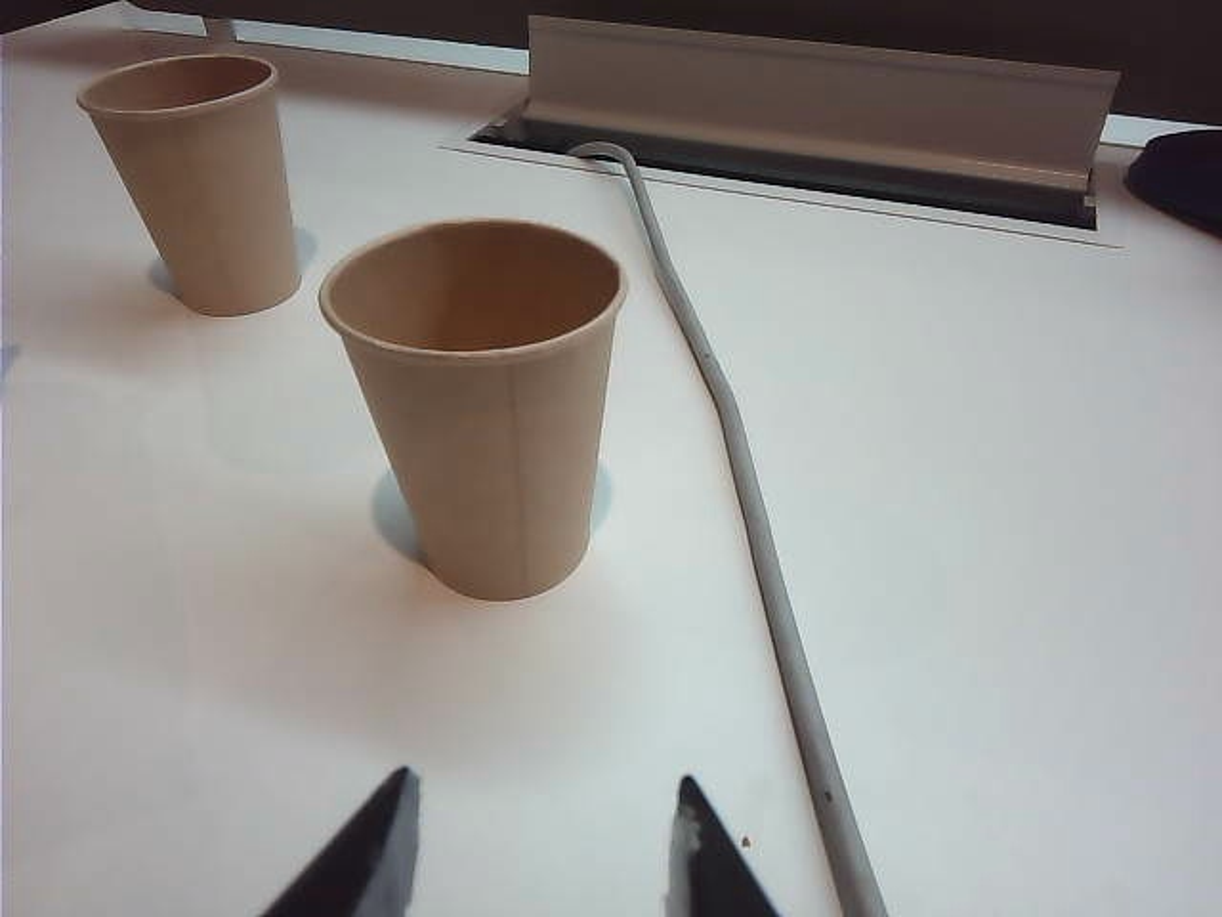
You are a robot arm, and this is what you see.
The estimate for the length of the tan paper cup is 0.108 m.
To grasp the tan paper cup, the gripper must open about 0.065 m.
